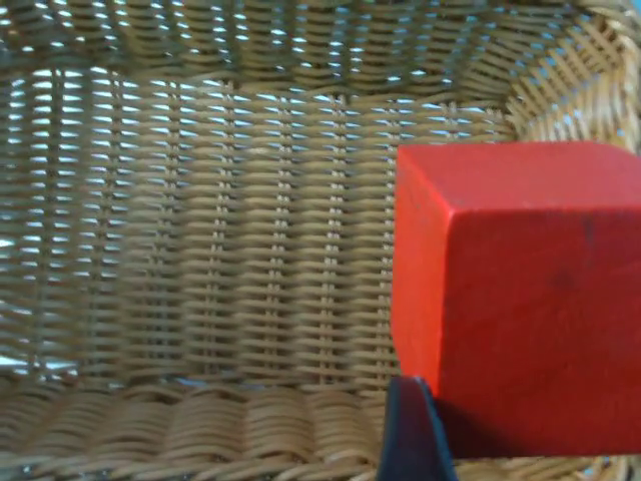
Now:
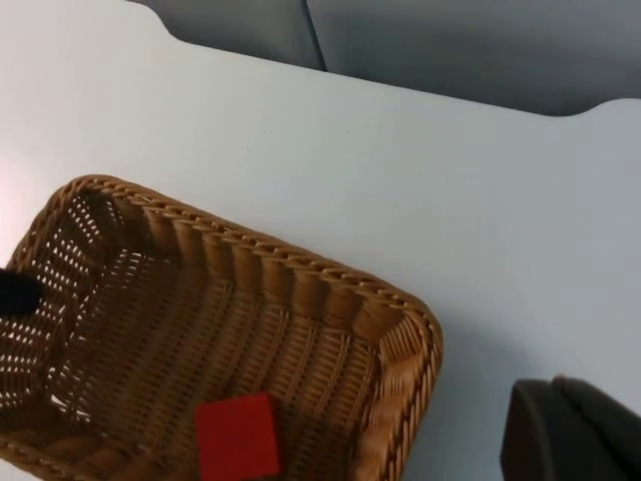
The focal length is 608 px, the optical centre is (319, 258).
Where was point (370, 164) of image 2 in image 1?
hidden
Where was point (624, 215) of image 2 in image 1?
out of view
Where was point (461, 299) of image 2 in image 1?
out of view
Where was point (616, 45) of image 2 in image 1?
out of view
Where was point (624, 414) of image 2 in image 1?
on the gripper
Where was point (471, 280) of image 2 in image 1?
out of view
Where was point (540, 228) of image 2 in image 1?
out of view
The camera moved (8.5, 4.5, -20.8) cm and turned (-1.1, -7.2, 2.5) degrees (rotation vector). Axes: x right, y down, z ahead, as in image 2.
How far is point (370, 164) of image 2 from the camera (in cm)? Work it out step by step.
Same point in image 1: hidden, so can't triangulate
Depth ~ 51.5 cm
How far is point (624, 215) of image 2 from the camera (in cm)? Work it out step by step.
Same point in image 1: out of view, so can't triangulate
Depth ~ 46.5 cm
